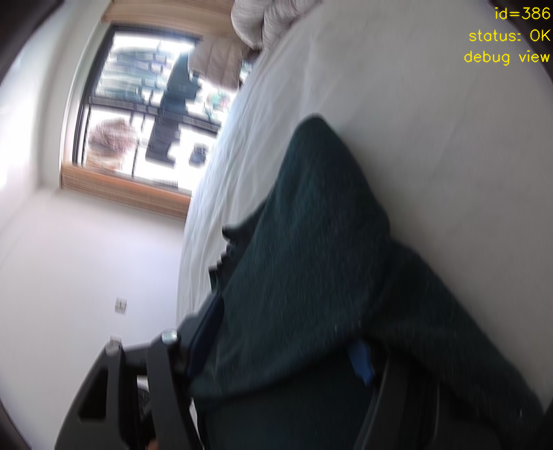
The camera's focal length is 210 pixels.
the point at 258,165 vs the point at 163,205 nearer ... the point at 258,165
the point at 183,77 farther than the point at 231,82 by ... 0.73 meters
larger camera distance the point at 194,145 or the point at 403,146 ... the point at 194,145
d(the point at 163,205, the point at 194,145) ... 1.62 meters
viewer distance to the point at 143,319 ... 1.27 meters
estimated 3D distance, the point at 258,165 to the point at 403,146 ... 0.23 meters
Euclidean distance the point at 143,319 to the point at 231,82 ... 2.12 meters
